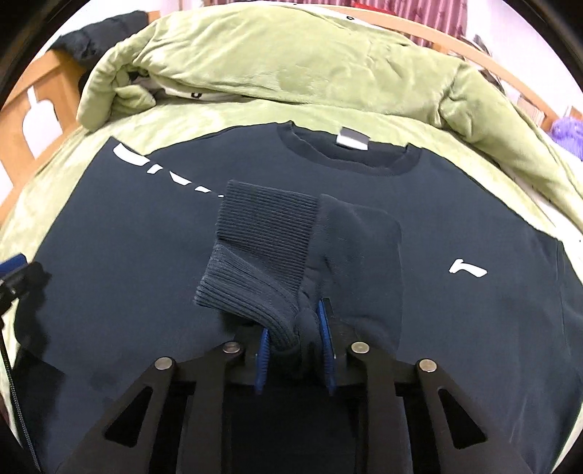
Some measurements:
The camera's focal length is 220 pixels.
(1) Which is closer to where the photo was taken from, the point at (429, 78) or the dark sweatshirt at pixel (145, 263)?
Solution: The dark sweatshirt at pixel (145, 263).
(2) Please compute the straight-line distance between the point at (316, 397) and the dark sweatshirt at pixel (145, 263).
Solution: Around 5.6 in.
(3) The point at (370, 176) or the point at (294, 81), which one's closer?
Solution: The point at (370, 176).
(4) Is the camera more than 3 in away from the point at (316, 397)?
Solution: Yes.
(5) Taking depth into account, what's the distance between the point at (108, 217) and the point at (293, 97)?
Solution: Around 13.0 in.
